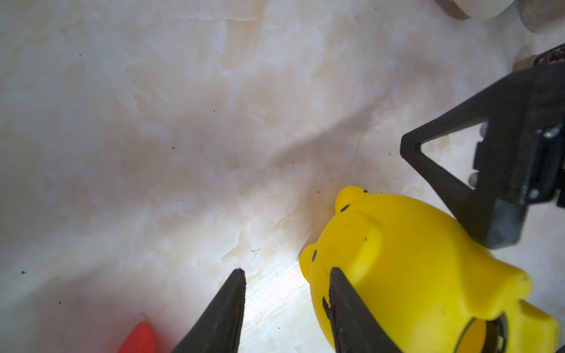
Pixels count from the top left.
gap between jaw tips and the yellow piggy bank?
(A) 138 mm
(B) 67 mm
(B)
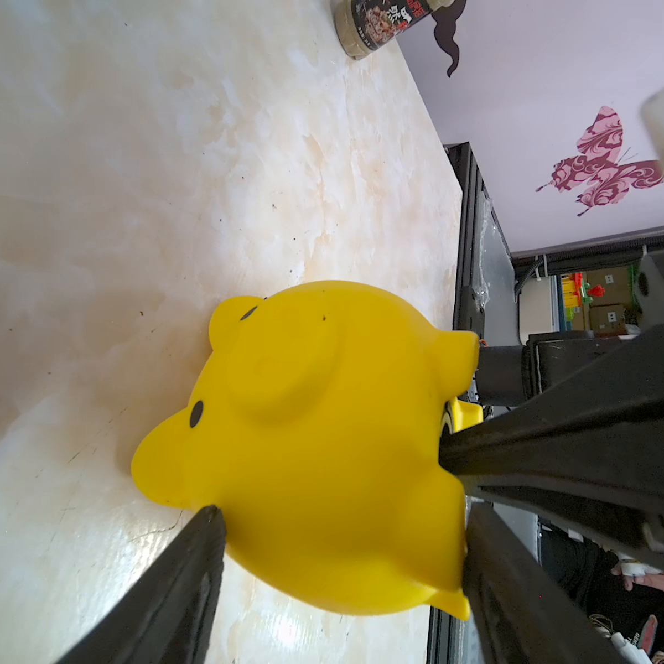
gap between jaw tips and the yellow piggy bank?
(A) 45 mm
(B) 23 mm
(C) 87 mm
(B)
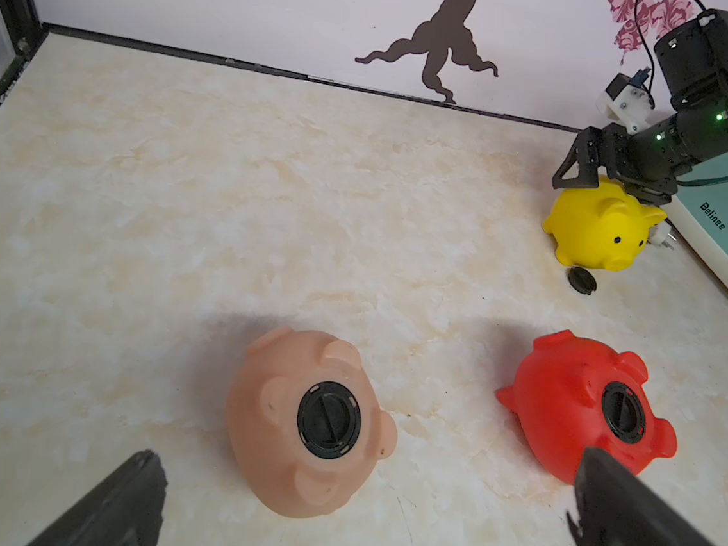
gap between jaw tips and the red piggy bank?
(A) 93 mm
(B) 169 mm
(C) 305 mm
(C)
